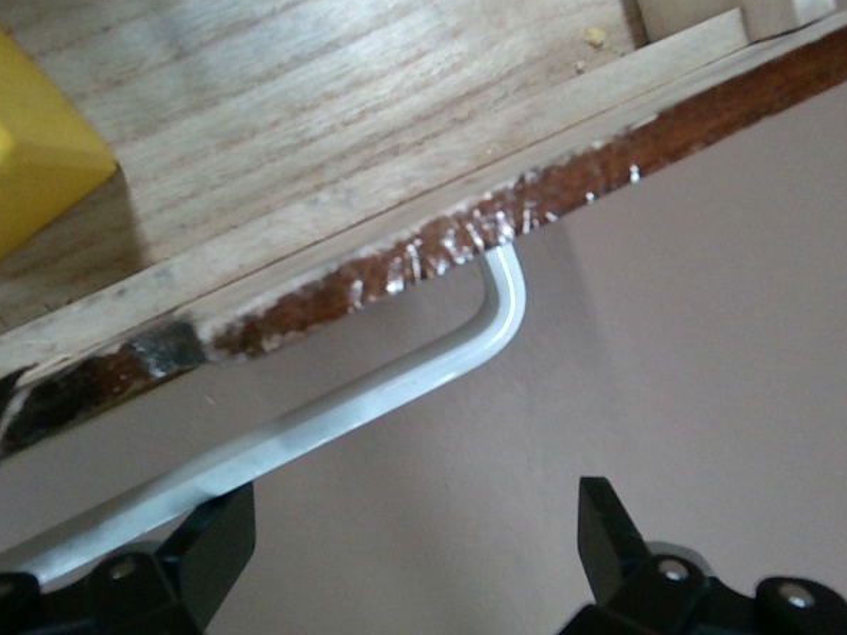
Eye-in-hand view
wrist camera: gripper needs up or down to point at the small bright yellow block?
Answer: Up
The small bright yellow block sits on which side of the fingers, left or right?
Answer: Left
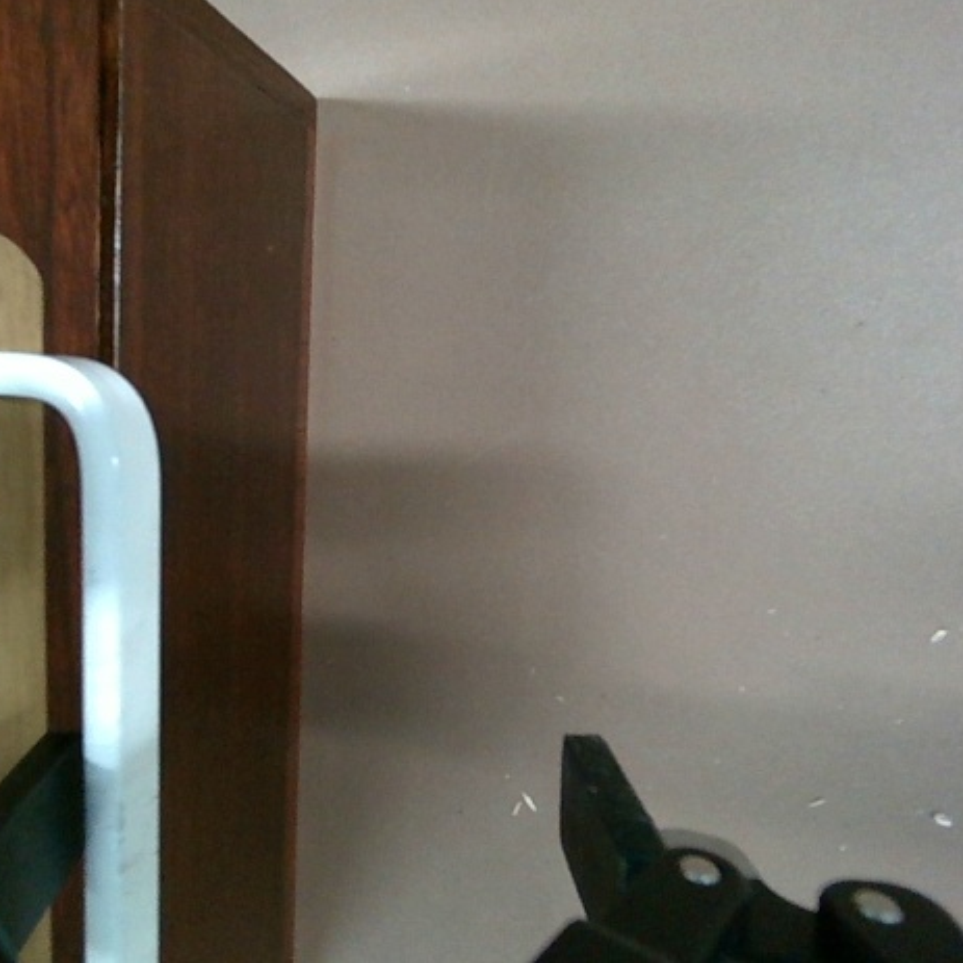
wrist camera: gripper needs up or down to point at the handle?
Answer: Up
The handle sits on which side of the fingers, left or right?
Answer: Left
